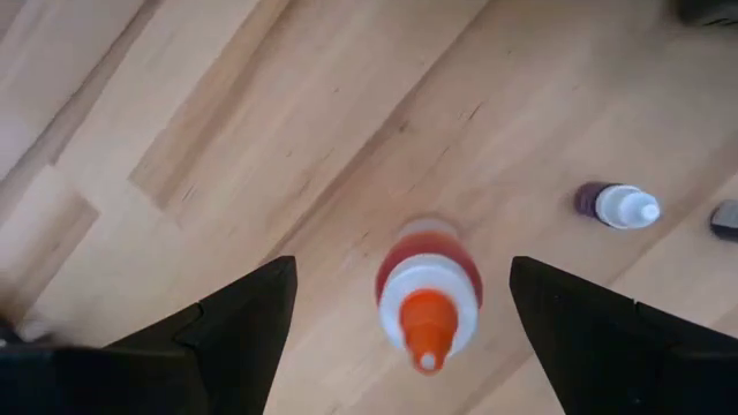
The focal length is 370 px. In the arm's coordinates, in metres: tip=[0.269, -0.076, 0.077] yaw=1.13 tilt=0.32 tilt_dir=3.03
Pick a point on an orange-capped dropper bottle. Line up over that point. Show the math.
Orange-capped dropper bottle: at (427, 302)
Spot straight below the gripper: (406, 275)
Offset right in the picture ~ 0.007 m
Offset up in the picture ~ -0.005 m
Picture right, in the arm's axes = (cos(yaw), sin(yaw)) = (cos(1.13), sin(1.13)) = (0.427, 0.904)
Picture up, in the arm's axes = (-sin(yaw), cos(yaw)) = (-0.904, 0.427)
Move = offset right * picture right + offset up * picture up = 0.007 * (0.427, 0.904) + (-0.005) * (-0.904, 0.427) = (0.008, 0.004) m
Goal = tip + move = (0.269, -0.076) + (0.008, 0.004) = (0.277, -0.072) m
Distance to move = sqrt(0.008**2 + 0.004**2) = 0.009 m
Lined up already (within 0.02 m)? 0.009 < 0.02, so yes
